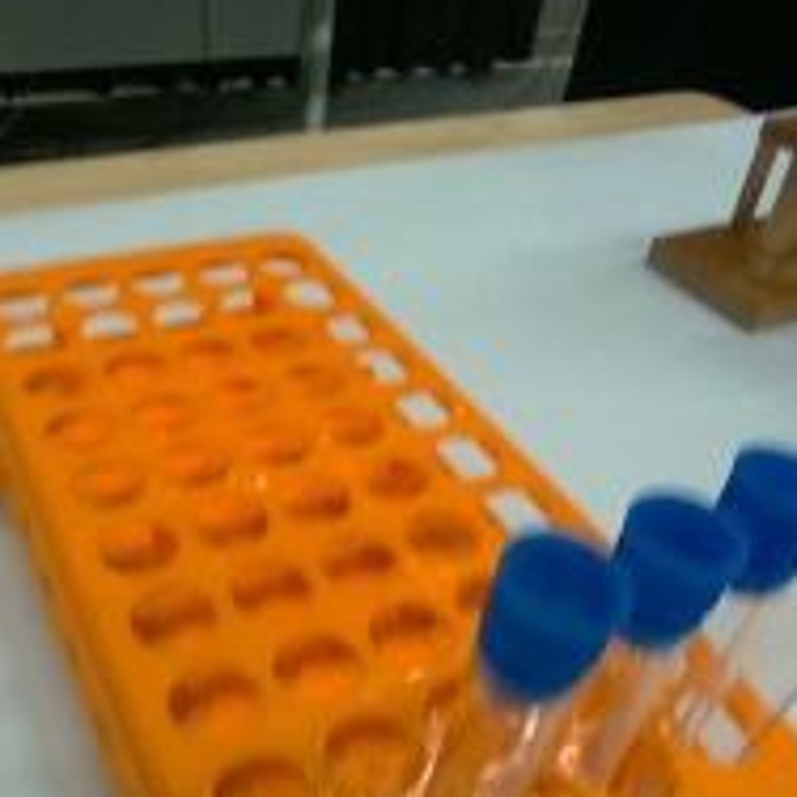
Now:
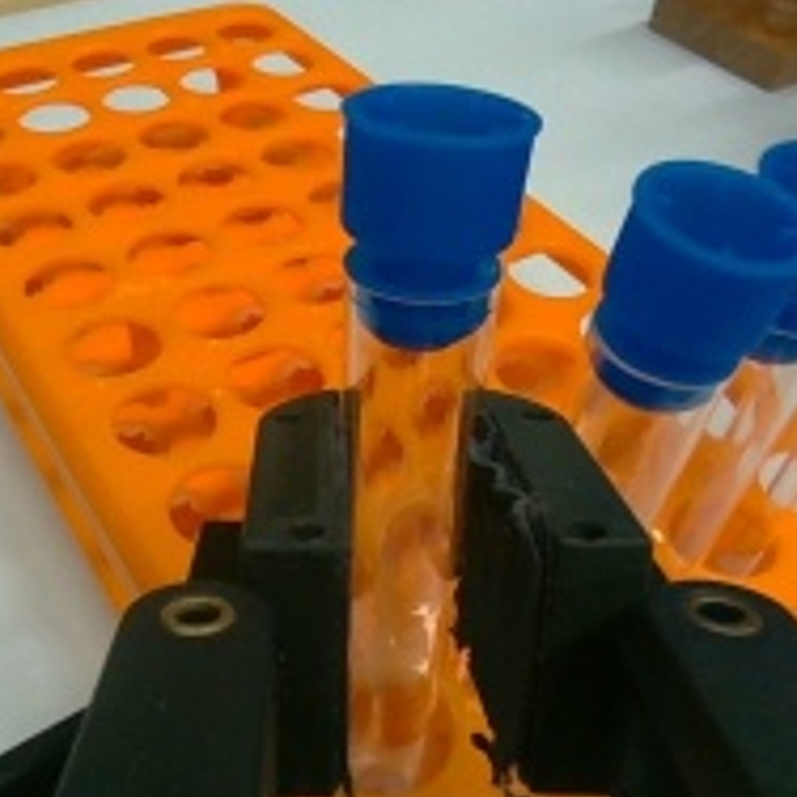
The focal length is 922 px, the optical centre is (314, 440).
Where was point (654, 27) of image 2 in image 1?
[651, 264]
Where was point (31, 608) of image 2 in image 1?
[37, 761]
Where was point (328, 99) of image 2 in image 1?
[348, 328]
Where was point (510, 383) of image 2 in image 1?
[469, 607]
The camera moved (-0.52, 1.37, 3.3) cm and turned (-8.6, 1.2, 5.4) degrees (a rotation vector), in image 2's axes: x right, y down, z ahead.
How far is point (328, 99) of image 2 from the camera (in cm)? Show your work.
In image 1: (348, 328)
Lens distortion: small
Without the rotation = (348, 328) rotated by (8.6, -1.2, -5.4) degrees = (312, 182)
Disparity in y = 182 - 99 = 83 px
Pixels from centre = 182 - 440 = -258 px
Depth = (focal length * move down - pixels from centre * move ahead) / disparity = (922 * 1.37 - (-258) * 3.3) / 83 = (1263.14 - (-851.4)) / 83 = 2114.54 / 83 = 25.5 cm
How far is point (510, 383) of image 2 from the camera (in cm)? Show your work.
In image 1: (469, 607)
Lens distortion: small
Without the rotation = (469, 607) rotated by (8.6, -1.2, -5.4) degrees = (455, 453)
Disparity in y = 453 - 383 = 70 px
Pixels from centre = 453 - 440 = 13 px
Depth = (focal length * move down - pixels from centre * move ahead) / disparity = (922 * 1.37 - 13 * 3.3) / 70 = (1263.14 - 42.9) / 70 = 1220.24 / 70 = 17.4 cm
